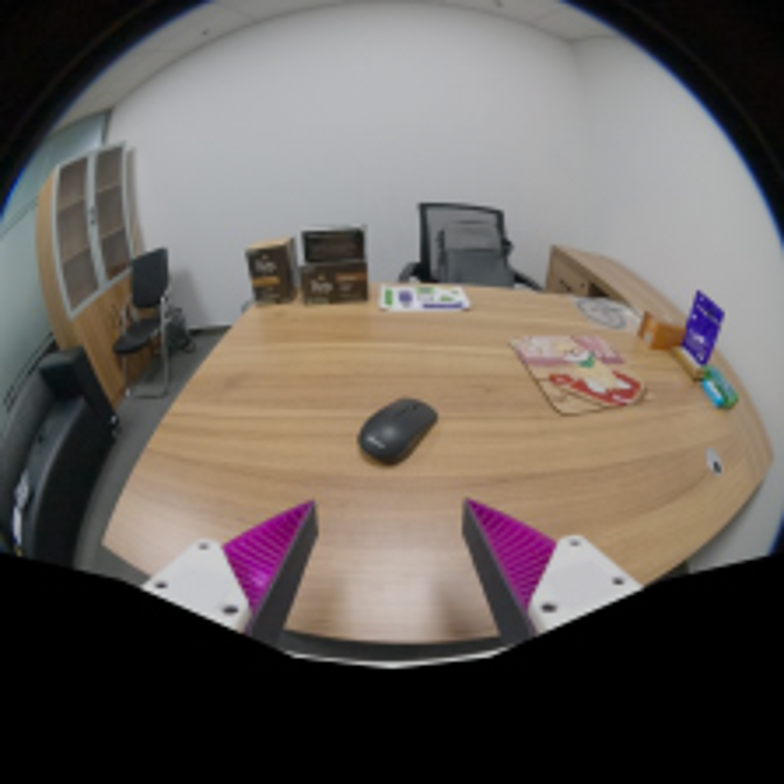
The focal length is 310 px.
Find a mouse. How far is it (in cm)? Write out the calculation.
Location: (397, 428)
Edge pixels: (379, 412), (414, 447)
Size in the image = sqrt((414 - 379)^2 + (447 - 412)^2) = 49 px
Real size ≈ 5.6 cm
Distance from the camera = focal length * real size / size in the image = 310 * 5.6 / 49 = 35.4 cm
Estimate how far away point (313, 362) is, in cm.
49.0
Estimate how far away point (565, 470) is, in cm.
31.9
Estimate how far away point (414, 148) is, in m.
1.297
